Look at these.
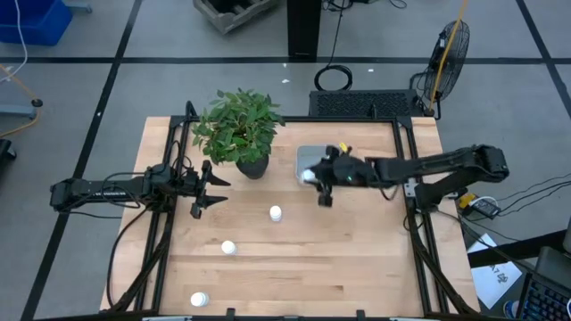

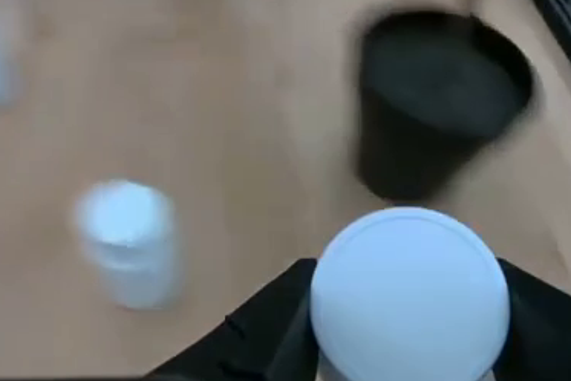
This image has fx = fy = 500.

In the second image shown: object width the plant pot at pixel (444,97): 9.7 cm
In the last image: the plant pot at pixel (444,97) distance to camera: 29.4 cm
